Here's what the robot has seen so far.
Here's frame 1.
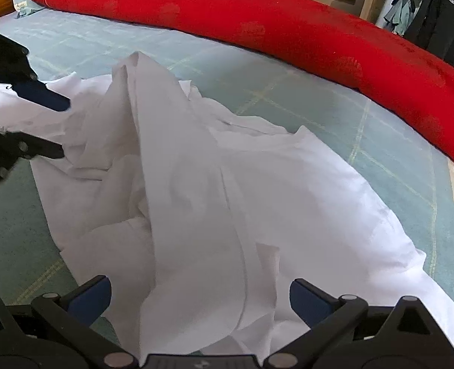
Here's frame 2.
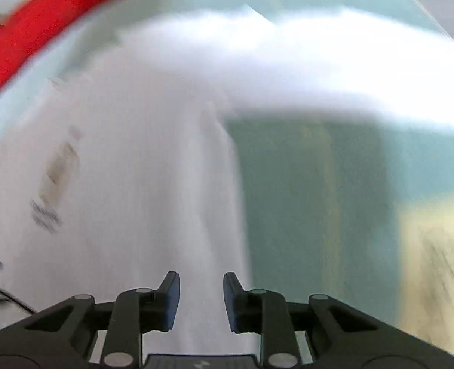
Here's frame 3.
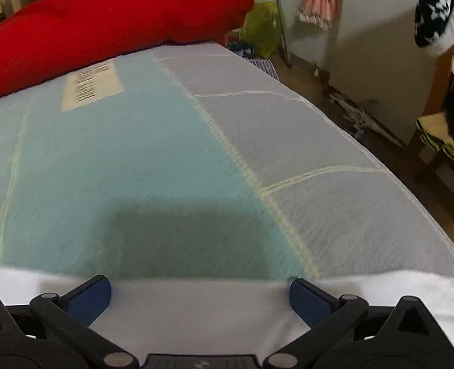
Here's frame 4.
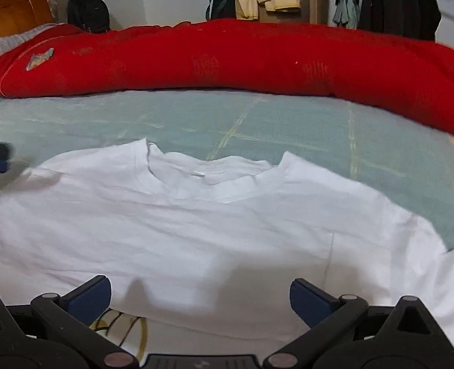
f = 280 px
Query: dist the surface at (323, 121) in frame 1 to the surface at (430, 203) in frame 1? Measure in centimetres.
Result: 20.9 cm
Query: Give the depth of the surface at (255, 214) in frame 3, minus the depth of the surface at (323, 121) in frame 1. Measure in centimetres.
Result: -23.0 cm
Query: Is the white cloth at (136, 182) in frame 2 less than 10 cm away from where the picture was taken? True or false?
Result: False
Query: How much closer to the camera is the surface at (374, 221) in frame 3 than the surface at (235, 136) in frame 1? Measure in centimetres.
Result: 14.8 cm
